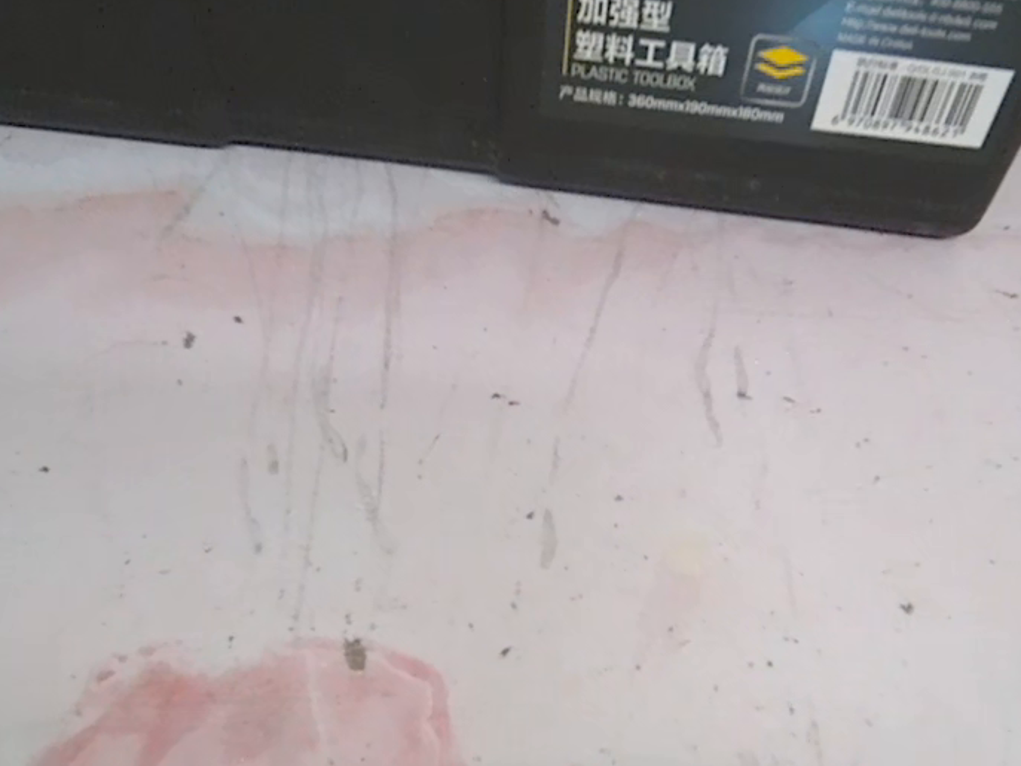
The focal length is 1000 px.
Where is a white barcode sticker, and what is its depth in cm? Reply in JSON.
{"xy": [895, 100], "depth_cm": 23.4}
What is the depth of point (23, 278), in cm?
23.3
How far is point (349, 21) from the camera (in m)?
0.23
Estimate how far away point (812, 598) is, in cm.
20.0
